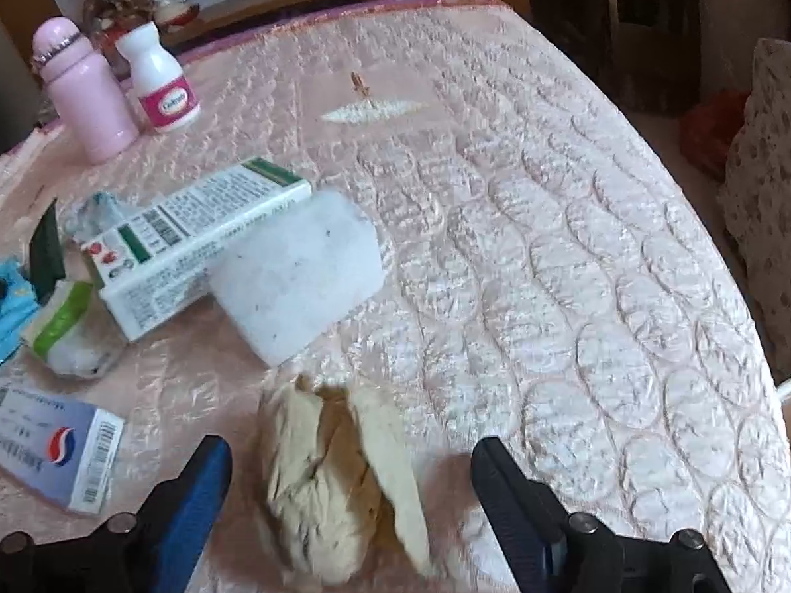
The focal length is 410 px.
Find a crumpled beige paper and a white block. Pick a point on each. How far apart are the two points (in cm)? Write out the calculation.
Crumpled beige paper: pixel (327, 487), depth ≈ 8.7 cm
White block: pixel (301, 275), depth ≈ 13.0 cm
Gap in the image plane ≈ 5.4 cm
Depth gap = 13.0 - 8.7 = 4.3 cm
Distance = sqrt(gap in the image plane^2 + depth gap^2) = sqrt(5.4^2 + 4.3^2) = 6.9 cm
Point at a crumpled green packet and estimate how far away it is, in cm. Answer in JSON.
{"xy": [69, 322], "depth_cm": 17.6}
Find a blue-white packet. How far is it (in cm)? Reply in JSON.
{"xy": [49, 448], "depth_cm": 13.6}
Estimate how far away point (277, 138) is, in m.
0.259
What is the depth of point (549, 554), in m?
0.064
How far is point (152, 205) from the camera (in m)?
0.172
